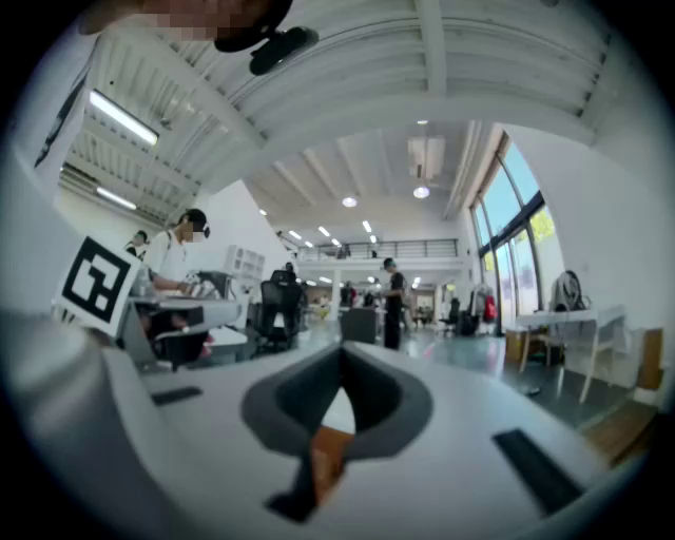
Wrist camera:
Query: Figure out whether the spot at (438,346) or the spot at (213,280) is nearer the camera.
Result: spot at (213,280)
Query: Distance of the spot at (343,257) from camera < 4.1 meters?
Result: No
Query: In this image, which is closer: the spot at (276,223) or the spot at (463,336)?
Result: spot at (463,336)
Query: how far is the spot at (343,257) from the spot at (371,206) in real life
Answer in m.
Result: 2.91
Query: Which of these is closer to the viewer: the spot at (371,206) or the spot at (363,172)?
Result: spot at (363,172)
